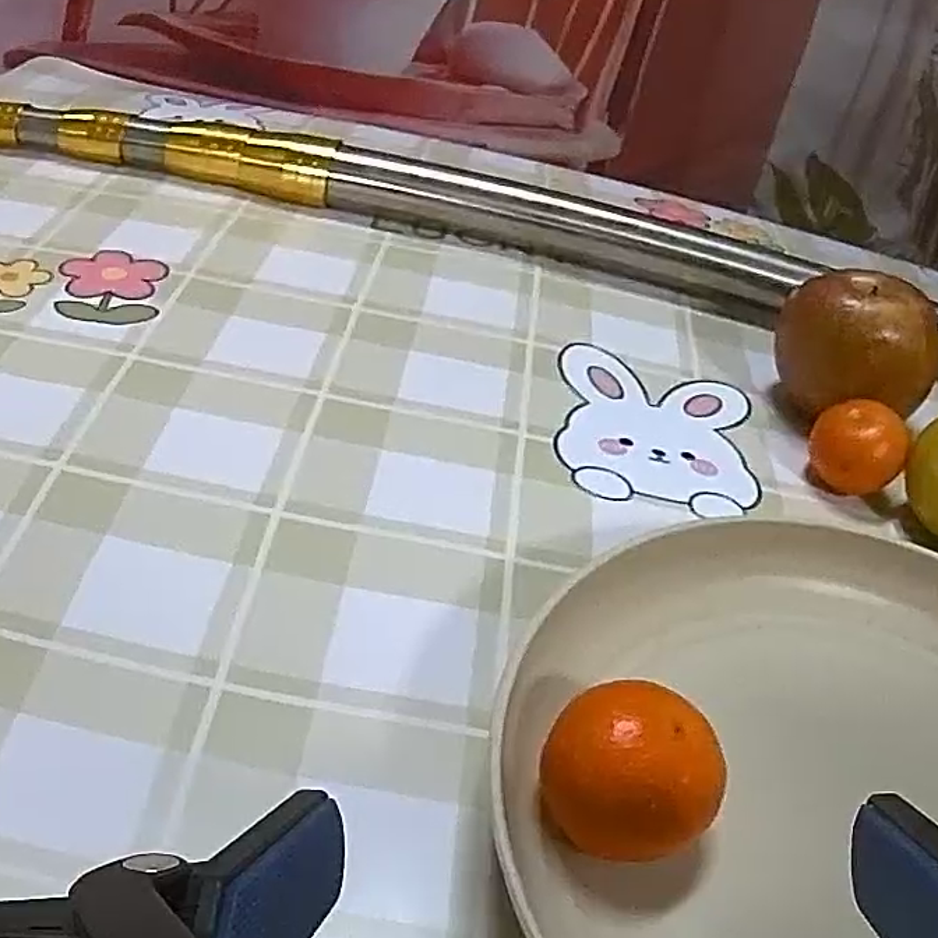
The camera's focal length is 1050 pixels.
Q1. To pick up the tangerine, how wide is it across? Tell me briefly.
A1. My estimate is 0.039m.

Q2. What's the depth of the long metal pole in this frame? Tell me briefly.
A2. 0.430m or so.

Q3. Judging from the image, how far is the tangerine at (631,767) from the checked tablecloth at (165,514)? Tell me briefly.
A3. ~0.148m

